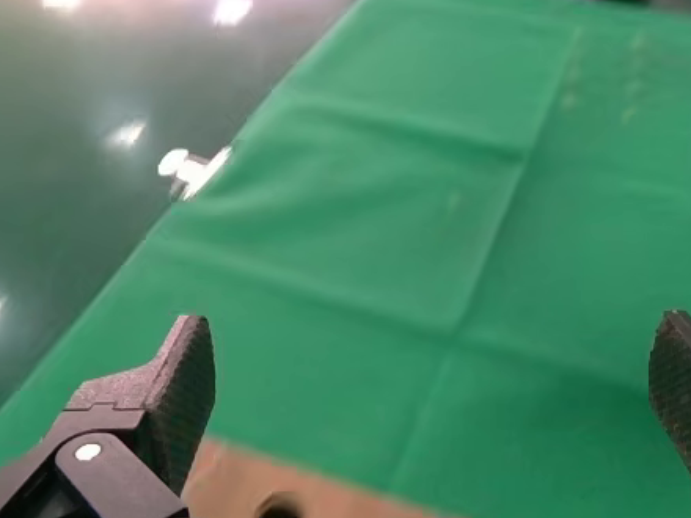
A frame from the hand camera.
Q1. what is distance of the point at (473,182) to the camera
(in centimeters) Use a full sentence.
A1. The point at (473,182) lies at roughly 74 centimetres from the camera.

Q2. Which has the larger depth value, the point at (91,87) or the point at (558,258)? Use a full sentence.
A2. Between the point at (558,258) and the point at (91,87), the one that lies farther from the camera is the point at (91,87).

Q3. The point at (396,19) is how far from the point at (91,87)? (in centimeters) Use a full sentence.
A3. As the crow flies, the point at (91,87) to the point at (396,19) is 41 centimetres.

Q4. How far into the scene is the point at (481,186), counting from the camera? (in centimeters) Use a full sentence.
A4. The point at (481,186) lies at roughly 74 centimetres from the camera.

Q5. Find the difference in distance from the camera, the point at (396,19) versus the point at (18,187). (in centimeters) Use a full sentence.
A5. From the camera, the point at (396,19) is more distant than the point at (18,187) by 21 centimetres.

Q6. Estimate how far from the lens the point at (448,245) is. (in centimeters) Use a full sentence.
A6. The camera sees the point at (448,245) at a depth of 68 centimetres.

